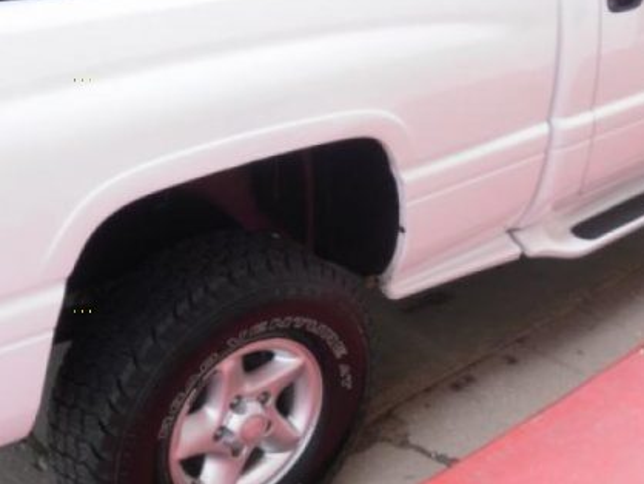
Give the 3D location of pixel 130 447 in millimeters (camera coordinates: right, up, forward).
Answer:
(-379, -408, 2021)

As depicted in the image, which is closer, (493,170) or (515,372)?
(493,170)

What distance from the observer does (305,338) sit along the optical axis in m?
2.28

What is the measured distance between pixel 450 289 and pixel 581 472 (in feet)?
3.67

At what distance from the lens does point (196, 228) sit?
2358mm

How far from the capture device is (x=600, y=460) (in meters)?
2.69

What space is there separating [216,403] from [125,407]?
0.26 meters

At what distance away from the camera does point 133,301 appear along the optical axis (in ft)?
6.74

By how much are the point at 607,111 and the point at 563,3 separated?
42 centimetres

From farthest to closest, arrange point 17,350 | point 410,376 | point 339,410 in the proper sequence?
point 410,376 → point 339,410 → point 17,350

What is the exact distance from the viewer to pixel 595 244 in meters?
2.94

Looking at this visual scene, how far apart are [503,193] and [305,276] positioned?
66cm

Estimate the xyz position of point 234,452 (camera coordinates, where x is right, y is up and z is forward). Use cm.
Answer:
(-19, -47, 225)

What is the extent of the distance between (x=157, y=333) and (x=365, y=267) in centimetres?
73

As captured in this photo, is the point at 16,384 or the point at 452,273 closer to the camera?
the point at 16,384

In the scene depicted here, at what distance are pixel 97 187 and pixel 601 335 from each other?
2121mm

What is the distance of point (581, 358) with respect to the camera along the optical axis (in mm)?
3205

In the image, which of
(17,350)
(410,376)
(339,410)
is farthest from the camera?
(410,376)

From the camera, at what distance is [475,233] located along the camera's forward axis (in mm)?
2621

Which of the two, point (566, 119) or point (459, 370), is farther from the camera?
point (459, 370)

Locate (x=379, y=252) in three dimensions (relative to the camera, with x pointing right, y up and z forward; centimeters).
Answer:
(15, -3, 250)

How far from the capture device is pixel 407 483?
8.69ft

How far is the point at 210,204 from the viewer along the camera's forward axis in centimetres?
235
